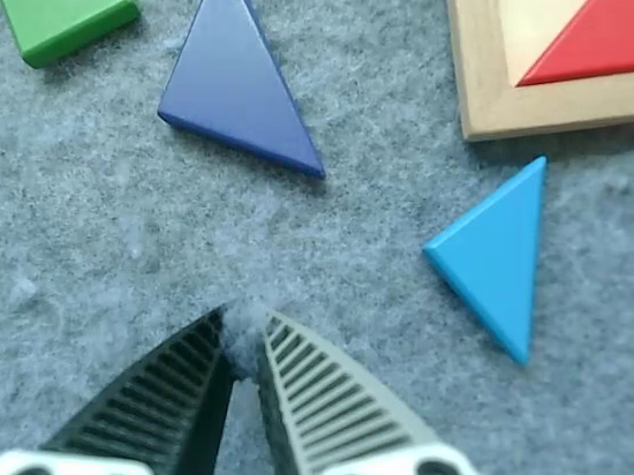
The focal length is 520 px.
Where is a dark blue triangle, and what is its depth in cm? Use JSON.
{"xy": [236, 80], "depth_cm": 13.1}
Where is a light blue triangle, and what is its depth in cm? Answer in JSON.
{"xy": [496, 254], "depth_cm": 11.7}
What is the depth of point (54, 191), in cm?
14.6
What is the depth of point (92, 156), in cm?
14.6
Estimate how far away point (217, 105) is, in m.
0.132
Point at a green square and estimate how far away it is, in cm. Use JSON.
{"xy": [61, 4], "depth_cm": 14.2}
